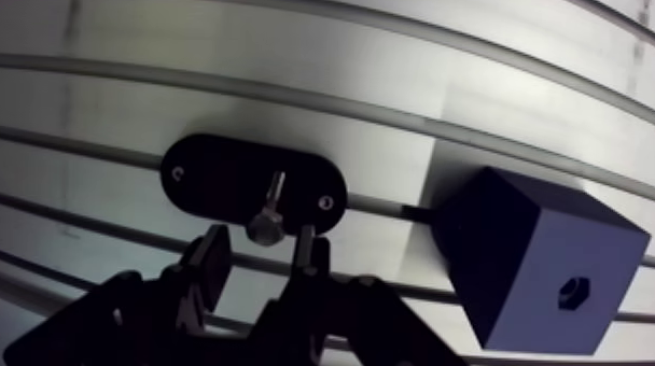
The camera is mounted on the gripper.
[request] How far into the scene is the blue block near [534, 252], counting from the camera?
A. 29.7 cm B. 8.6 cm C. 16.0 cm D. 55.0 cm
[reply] C. 16.0 cm
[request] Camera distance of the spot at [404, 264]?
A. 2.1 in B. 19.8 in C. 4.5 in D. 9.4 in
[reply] D. 9.4 in
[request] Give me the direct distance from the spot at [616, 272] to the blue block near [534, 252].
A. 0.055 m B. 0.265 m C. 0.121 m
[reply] A. 0.055 m
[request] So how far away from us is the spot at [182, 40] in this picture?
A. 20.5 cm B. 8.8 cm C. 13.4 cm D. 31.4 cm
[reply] A. 20.5 cm
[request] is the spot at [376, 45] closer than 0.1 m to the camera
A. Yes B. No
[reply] B. No
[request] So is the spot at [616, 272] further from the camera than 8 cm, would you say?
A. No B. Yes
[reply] B. Yes
